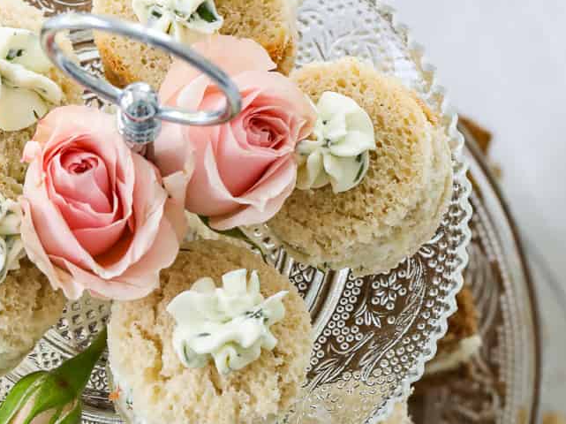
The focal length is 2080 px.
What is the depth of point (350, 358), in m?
0.529
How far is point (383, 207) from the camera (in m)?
0.494
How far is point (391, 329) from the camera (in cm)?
53.1
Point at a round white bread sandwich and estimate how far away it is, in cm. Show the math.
Position in the image: (370, 180)
Endpoints: (356, 273), (373, 67)
Size in the image = sqrt((373 - 356)^2 + (273 - 67)^2) = 207 px
True size: about 4.9 cm
Depth = focal length * true size / size in the image = 2080 * 4.9 / 207 = 49.2 cm
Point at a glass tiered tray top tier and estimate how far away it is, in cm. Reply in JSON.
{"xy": [337, 306], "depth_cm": 53.8}
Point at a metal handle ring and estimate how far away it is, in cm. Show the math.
Position in the image: (138, 95)
Endpoints: (41, 30), (227, 120)
Size in the image = sqrt((227 - 41)^2 + (120 - 30)^2) = 207 px
True size: about 4.6 cm
Depth = focal length * true size / size in the image = 2080 * 4.6 / 207 = 46.2 cm
